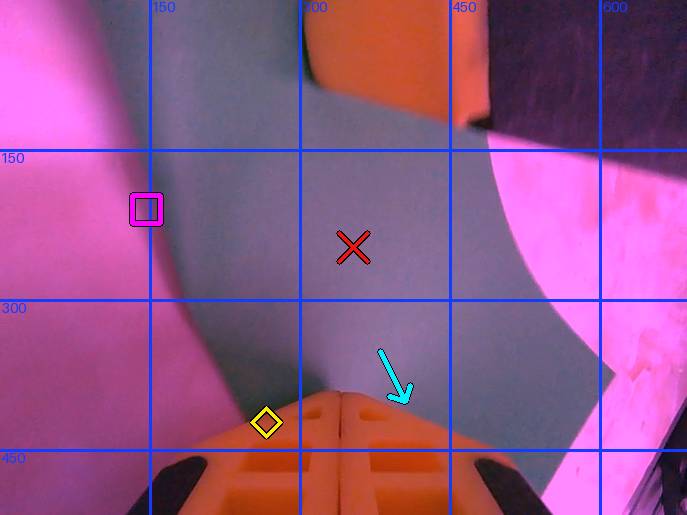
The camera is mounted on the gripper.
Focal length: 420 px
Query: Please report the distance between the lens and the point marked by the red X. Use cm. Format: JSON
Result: {"result_cm": 9.7}
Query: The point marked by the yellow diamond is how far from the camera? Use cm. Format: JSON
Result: {"result_cm": 7.6}
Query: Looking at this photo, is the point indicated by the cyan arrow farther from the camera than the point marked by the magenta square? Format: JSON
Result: {"result": true}
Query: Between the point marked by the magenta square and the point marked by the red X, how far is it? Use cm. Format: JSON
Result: {"result_cm": 4.5}
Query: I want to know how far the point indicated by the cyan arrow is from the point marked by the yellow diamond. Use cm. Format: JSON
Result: {"result_cm": 4.6}
